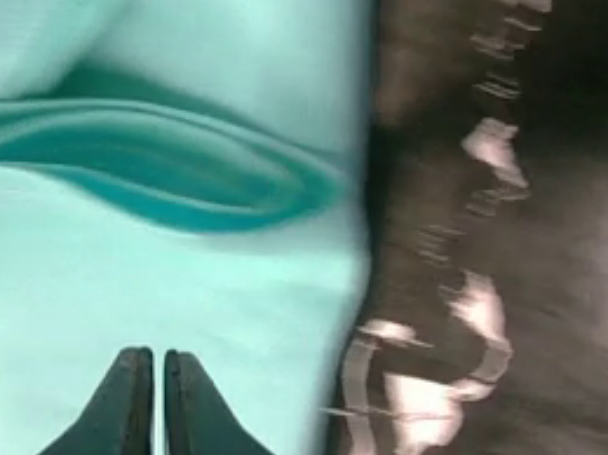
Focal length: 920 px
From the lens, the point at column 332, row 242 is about eighteen centimetres away.
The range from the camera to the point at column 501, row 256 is eighteen centimetres.
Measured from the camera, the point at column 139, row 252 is twenty centimetres away.
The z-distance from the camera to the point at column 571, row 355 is eighteen centimetres.
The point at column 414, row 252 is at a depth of eighteen centimetres.
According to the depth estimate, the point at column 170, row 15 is seventeen centimetres from the camera.
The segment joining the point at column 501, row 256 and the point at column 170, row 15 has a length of eight centimetres.
